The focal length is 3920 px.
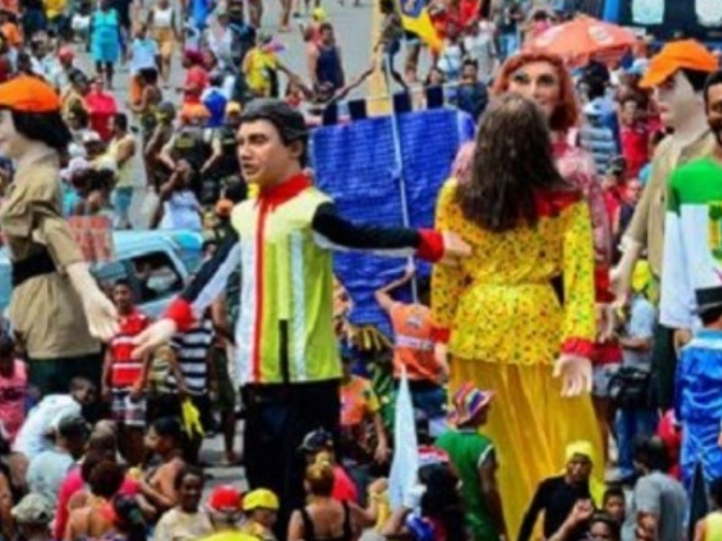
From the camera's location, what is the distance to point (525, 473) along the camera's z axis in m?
14.3

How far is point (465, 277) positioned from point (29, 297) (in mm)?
3884

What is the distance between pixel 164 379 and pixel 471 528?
27.1 feet

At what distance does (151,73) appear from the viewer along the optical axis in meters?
37.9

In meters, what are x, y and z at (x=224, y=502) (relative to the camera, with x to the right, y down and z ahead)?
(-0.54, 0.91, 15.44)

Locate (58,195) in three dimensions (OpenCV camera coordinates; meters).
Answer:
(-1.31, -0.33, 16.96)

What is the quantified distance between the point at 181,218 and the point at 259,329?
1547 centimetres

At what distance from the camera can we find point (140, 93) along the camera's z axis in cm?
3718

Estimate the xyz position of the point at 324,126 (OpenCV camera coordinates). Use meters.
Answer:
(-0.17, -0.67, 18.33)

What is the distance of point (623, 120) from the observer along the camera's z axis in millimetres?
30306

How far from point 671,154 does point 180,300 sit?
3.29 metres

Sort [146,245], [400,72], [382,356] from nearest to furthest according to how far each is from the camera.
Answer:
[382,356] → [146,245] → [400,72]

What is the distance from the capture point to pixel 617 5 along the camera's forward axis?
40.6m

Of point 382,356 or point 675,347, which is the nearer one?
point 675,347

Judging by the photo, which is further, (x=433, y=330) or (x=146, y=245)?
(x=146, y=245)

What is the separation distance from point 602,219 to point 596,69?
18004 mm

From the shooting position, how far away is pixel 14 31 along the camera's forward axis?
1770 inches

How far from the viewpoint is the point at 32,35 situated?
157 ft

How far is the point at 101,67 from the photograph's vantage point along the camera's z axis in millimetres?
45510

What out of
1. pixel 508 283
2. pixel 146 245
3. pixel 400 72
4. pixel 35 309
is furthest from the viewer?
pixel 400 72

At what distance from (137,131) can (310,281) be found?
2420 cm

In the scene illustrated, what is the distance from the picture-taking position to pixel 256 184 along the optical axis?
45.9ft

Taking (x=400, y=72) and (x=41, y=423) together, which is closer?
(x=41, y=423)
